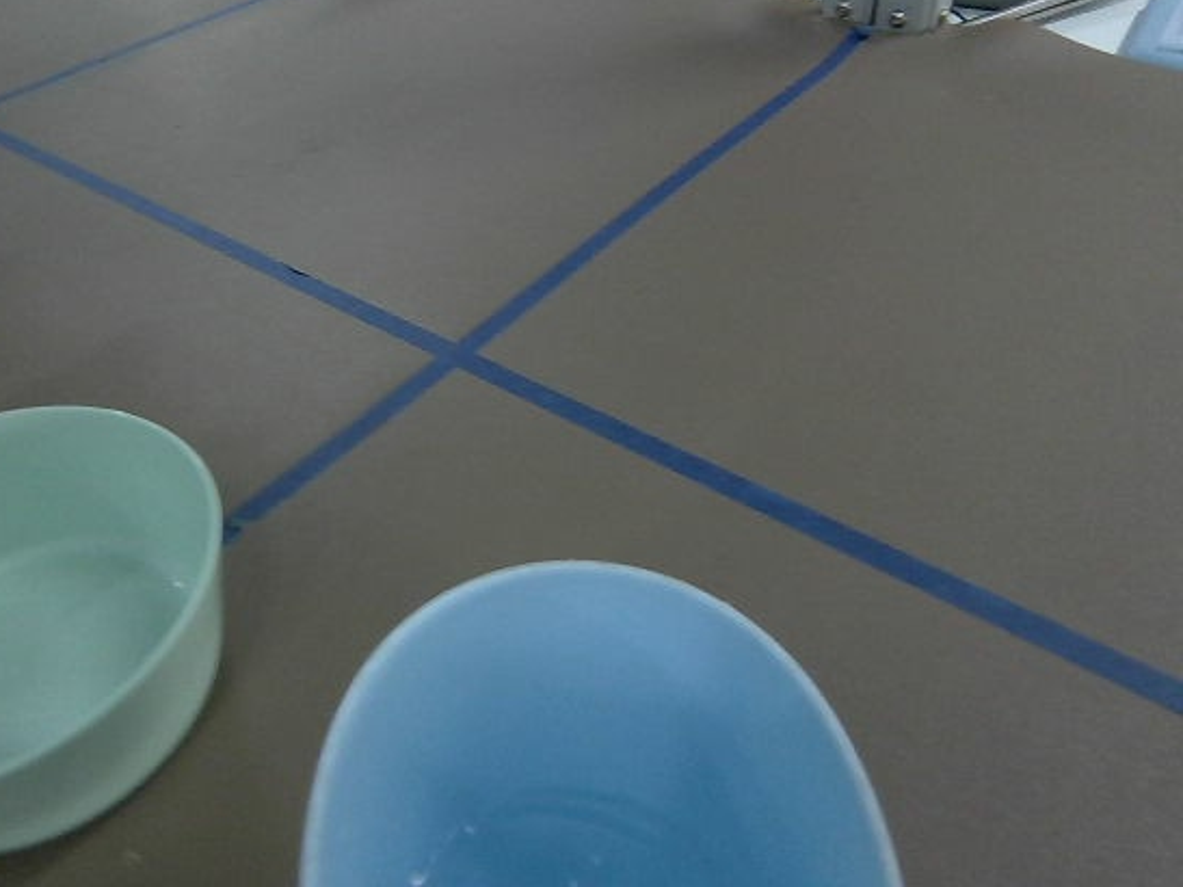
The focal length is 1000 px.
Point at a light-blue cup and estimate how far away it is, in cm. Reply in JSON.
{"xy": [569, 723], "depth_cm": 18.7}
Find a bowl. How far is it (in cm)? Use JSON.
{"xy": [11, 589], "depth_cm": 29.1}
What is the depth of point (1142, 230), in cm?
40.2
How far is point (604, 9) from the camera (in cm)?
65.0
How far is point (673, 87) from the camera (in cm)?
54.6
